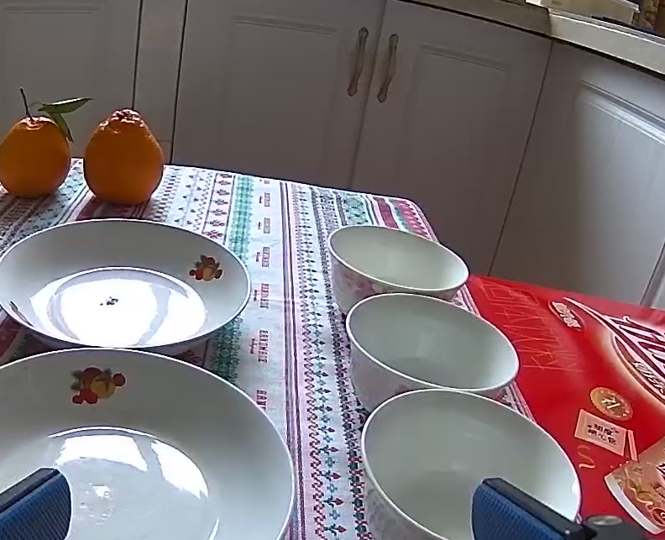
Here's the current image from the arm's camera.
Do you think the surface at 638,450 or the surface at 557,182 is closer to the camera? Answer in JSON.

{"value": "surface at 638,450"}

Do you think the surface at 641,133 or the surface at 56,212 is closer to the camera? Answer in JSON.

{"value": "surface at 56,212"}

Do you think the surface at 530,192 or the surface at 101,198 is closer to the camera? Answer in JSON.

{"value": "surface at 101,198"}

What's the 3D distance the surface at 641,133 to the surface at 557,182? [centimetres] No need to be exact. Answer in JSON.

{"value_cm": 28}

